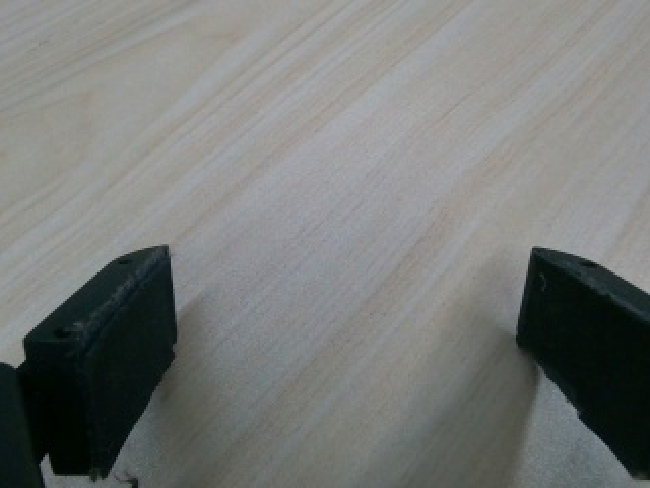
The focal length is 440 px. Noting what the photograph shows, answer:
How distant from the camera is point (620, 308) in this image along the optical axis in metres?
0.070

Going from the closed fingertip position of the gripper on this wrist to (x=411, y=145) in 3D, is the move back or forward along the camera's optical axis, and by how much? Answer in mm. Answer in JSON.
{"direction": "forward", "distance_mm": 23}

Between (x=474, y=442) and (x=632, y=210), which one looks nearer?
(x=474, y=442)

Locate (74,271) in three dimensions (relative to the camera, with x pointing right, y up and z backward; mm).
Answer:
(-66, -7, -113)

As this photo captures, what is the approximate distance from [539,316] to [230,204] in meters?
0.082

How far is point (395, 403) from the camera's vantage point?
102mm

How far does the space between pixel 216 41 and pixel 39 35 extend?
65 mm

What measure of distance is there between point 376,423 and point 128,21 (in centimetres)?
16.0

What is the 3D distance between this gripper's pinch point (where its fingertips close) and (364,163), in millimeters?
36

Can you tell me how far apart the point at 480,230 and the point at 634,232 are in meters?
0.043

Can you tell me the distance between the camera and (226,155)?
0.132m

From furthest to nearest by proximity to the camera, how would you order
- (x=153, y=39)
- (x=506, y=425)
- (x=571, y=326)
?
1. (x=153, y=39)
2. (x=506, y=425)
3. (x=571, y=326)

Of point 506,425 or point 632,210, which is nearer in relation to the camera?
point 506,425

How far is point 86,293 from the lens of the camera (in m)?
0.070

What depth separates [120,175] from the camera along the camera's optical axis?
0.127 m

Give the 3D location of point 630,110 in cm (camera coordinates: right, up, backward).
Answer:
(9.9, 4.3, -14.5)

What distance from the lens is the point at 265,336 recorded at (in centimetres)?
10.7

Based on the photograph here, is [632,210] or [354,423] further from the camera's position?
[632,210]

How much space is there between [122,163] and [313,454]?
0.318 feet

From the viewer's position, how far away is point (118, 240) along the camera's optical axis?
0.117 meters

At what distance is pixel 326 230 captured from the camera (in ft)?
0.397

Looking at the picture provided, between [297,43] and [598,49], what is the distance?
106mm

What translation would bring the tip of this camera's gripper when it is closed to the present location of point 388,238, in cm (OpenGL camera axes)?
(1.1, 0.8, -0.8)

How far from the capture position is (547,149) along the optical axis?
0.137 metres

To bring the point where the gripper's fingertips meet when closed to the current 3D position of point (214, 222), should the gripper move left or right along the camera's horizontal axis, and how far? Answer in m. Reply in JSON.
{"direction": "left", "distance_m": 0.037}

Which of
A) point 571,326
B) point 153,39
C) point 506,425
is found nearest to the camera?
point 571,326

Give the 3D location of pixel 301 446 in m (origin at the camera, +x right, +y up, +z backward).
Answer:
(-0.005, -0.045, -0.097)
